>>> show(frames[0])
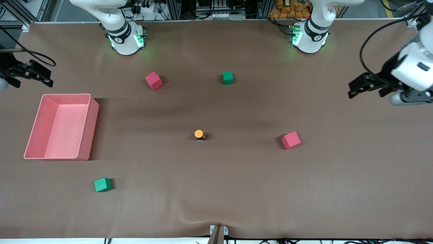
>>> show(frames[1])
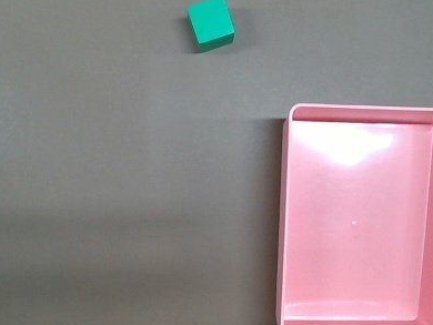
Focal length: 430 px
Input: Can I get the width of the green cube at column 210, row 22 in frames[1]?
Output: 5.3 cm.
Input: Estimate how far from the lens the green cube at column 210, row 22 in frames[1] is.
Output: 54.3 cm.
